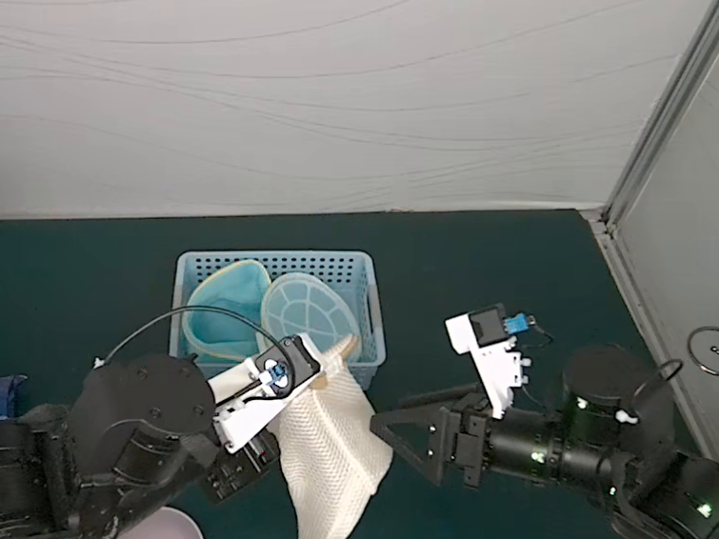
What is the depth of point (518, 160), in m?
1.19
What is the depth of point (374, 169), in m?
1.21
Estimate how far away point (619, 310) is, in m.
1.12
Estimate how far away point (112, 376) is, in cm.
38.7
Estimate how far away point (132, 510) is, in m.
0.41
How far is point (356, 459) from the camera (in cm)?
61.7
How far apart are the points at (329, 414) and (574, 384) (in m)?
0.20
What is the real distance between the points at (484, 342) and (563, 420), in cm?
9.4
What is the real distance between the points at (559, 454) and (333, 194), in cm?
75.2
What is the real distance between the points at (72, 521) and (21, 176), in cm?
91.3
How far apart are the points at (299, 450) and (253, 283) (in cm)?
47.3
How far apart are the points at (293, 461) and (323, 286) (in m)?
0.50
